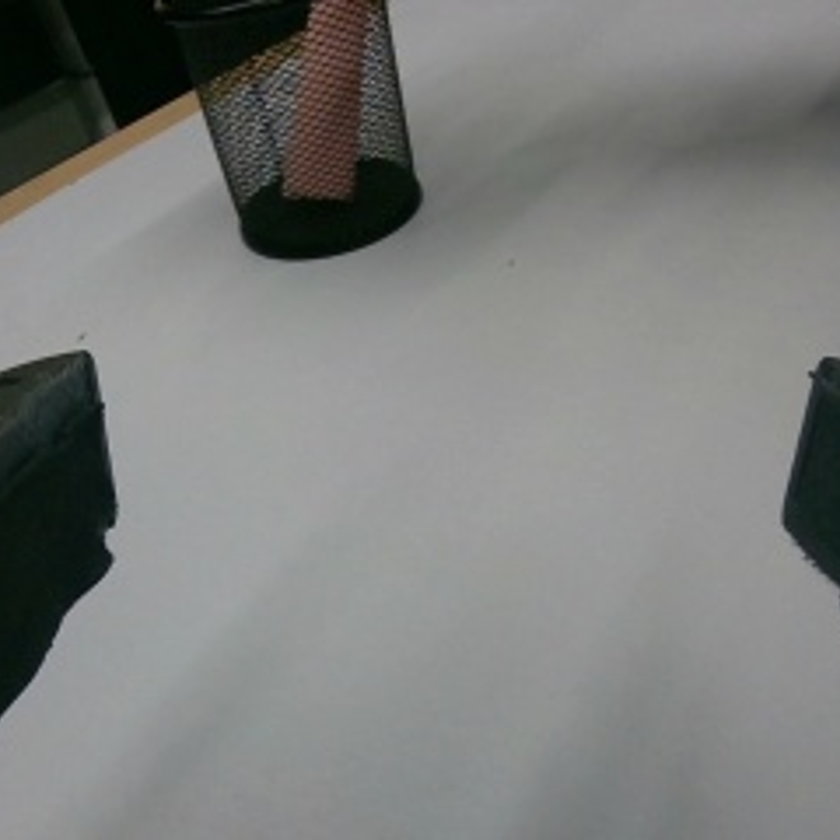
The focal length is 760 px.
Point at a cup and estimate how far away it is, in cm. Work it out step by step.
Pixel: (323, 131)
Endpoints: (210, 135), (399, 101)
Span in the image = sqrt((399 - 210)^2 + (135 - 101)^2) = 192 px
Actual span ≈ 7.5 cm
Depth = focal length * actual span / span in the image = 760 * 7.5 / 192 = 29.7 cm
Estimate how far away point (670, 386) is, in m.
0.217
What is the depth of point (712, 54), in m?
0.410
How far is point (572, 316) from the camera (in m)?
0.251
